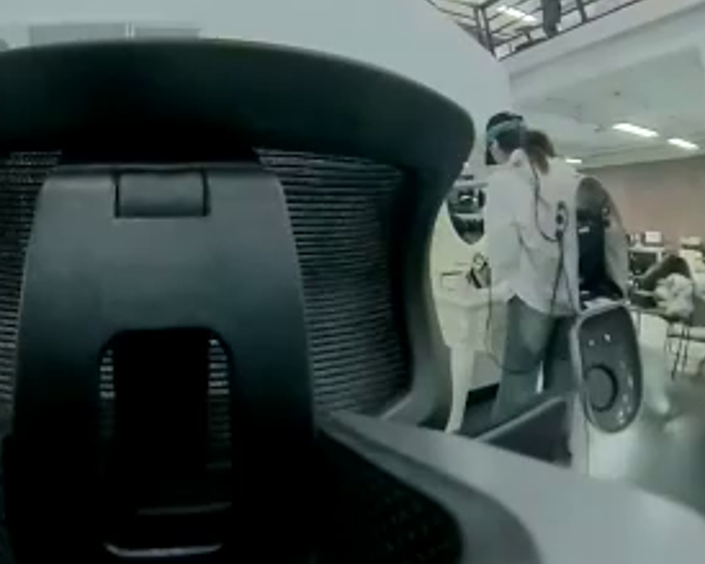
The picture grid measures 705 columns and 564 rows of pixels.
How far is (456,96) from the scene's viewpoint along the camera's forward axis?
7.375 ft

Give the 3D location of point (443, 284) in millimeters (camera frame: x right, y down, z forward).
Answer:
(464, 16, 2126)

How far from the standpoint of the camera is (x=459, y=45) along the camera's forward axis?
2.27 m

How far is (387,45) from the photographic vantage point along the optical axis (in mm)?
1924

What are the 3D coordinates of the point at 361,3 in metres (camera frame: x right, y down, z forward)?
(0.159, -1.415, 1.818)

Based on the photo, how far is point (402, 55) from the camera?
199.3cm

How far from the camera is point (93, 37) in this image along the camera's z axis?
1.04 metres

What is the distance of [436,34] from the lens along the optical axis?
2.15 metres

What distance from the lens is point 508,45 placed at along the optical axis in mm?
4868

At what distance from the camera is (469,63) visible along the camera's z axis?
7.606 feet

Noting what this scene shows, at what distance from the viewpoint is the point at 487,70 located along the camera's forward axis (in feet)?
7.93

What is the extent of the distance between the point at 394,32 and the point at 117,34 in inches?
57.98

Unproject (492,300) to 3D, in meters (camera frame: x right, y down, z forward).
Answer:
(0.620, 0.084, 1.848)
